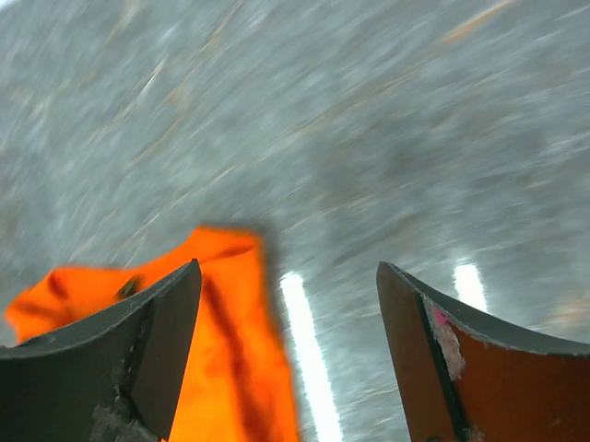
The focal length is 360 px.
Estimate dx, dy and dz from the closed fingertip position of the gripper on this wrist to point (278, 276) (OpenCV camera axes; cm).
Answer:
(-0.8, 1.7, 9.7)

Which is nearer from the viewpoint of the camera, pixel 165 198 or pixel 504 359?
pixel 504 359

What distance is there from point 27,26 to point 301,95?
0.262 m

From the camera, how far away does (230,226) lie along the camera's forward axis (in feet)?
0.840

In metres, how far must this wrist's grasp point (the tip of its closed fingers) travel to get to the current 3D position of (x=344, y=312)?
0.098

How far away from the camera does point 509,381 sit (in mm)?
60

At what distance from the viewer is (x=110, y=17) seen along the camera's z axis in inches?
11.18

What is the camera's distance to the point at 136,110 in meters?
0.278

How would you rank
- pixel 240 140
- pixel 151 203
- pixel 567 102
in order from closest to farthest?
pixel 567 102, pixel 240 140, pixel 151 203

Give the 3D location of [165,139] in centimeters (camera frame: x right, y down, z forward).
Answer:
(-9.6, -6.2, 27.1)

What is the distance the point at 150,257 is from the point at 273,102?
14.9cm

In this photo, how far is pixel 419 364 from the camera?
102 millimetres

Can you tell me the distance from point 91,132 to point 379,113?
22.9cm

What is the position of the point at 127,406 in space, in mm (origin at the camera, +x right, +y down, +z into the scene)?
(-39, 43, 84)

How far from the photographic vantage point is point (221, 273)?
22.9 centimetres

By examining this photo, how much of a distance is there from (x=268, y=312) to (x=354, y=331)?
0.189ft

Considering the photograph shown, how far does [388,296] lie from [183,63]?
226 millimetres

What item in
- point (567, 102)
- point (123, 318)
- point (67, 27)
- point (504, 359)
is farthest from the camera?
point (67, 27)

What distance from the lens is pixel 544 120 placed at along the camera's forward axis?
196 millimetres

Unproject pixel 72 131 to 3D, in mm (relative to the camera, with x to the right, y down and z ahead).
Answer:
(-185, -76, 298)

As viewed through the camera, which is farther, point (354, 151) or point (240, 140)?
point (240, 140)

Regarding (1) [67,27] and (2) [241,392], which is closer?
(2) [241,392]

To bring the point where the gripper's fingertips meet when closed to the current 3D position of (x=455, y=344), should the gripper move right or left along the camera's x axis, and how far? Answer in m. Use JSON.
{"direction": "right", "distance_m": 0.038}

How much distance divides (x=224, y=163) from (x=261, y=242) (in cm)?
6.2

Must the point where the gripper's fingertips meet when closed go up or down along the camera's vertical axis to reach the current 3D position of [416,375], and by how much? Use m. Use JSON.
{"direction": "down", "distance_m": 0.024}

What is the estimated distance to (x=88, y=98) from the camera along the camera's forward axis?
292mm

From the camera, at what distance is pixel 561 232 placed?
0.195 m
